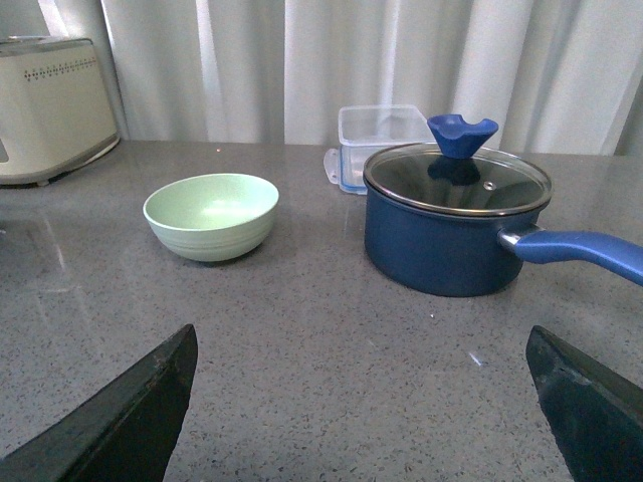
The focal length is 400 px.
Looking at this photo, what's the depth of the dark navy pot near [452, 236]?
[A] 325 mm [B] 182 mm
[A] 325 mm
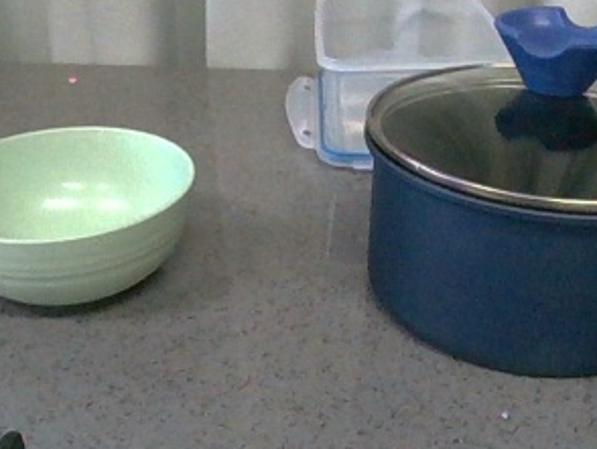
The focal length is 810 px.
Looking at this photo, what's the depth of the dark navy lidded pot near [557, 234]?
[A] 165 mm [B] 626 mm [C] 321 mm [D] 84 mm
[C] 321 mm
